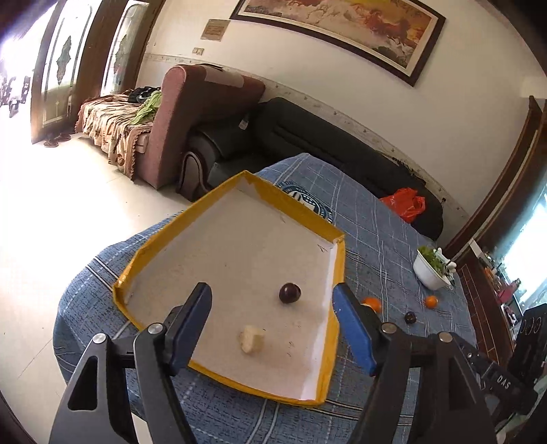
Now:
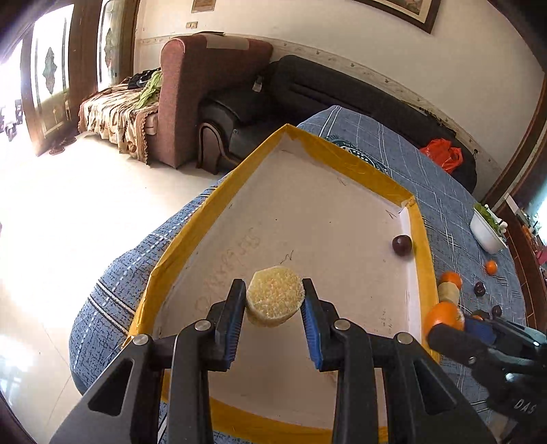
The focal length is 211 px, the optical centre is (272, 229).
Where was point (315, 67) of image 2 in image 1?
[299, 112]
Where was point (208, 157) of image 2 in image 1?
[187, 184]
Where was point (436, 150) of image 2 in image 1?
[401, 198]
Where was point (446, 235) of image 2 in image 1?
[380, 271]
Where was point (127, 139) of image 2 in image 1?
[118, 151]
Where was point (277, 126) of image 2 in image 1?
[254, 165]
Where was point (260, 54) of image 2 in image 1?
[252, 93]
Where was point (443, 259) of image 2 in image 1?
[369, 288]
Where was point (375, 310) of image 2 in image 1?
[287, 312]
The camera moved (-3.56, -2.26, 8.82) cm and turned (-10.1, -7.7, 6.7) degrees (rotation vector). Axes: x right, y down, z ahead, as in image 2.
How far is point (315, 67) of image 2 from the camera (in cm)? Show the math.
In image 1: (299, 112)
Lens distortion: too large to triangulate
Depth ≈ 119.9 cm
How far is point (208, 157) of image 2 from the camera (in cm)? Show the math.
In image 1: (187, 184)
Lens distortion: too large to triangulate
Depth ≈ 131.2 cm
